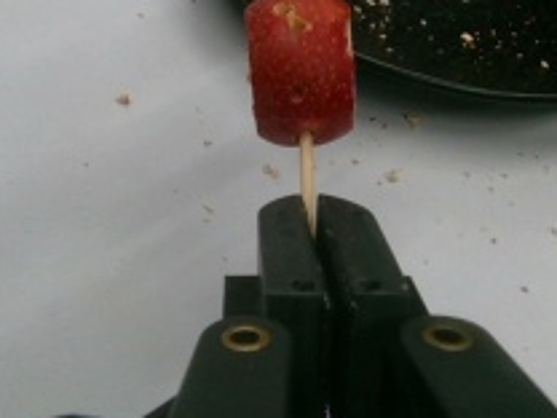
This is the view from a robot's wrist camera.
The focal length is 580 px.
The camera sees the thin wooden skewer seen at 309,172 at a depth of 4.1 in.
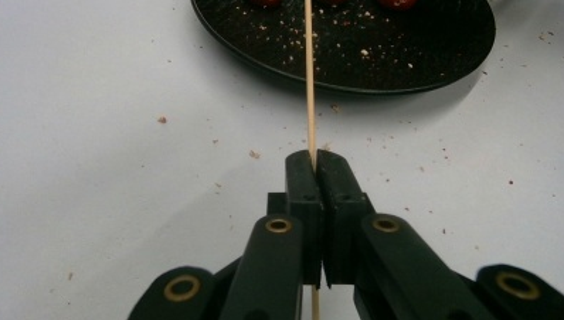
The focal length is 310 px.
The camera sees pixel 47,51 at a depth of 7.4 in.
